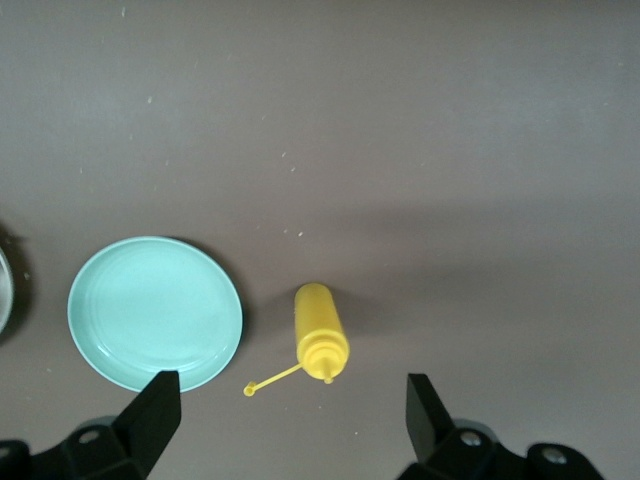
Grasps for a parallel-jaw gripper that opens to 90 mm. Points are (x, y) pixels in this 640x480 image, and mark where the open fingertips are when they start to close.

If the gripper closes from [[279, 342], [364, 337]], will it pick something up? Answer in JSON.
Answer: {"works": true}

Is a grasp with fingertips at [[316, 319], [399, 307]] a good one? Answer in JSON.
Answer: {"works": false, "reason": "slips"}

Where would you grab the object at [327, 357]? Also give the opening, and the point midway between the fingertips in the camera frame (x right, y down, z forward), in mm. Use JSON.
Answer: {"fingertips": [[288, 340], [354, 347]], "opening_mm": 62, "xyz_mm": [0, 96, 361]}

